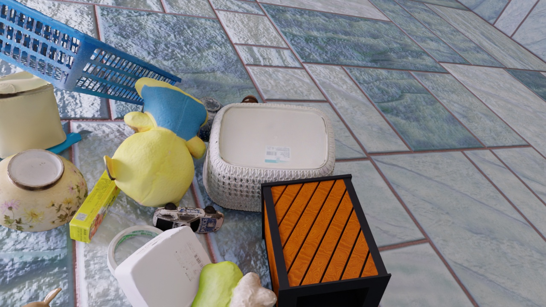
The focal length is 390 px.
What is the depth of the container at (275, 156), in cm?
69.8
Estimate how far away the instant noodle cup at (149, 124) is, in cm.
73.6
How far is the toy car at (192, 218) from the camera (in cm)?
63.1
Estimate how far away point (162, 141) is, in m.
0.60
